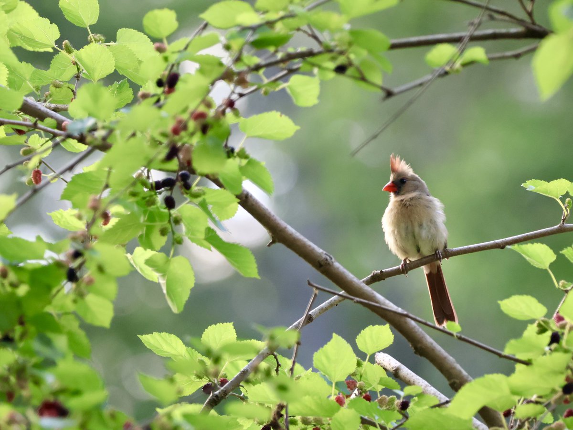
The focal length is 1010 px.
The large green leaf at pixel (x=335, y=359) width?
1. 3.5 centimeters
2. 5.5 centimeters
2. 5.5 centimeters
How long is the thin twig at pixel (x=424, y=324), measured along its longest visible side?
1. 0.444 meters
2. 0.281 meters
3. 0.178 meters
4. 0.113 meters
2. 0.281 meters
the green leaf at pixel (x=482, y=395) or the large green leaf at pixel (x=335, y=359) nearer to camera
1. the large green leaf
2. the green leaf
2. the green leaf
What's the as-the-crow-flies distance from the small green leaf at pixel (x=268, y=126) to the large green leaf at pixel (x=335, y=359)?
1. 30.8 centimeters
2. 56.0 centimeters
1. 30.8 centimeters
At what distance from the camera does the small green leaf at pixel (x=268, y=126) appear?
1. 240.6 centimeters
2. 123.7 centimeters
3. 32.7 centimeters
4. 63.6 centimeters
2. 123.7 centimeters
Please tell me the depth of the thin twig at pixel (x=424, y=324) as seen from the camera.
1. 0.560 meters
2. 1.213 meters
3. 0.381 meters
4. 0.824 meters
2. 1.213 meters
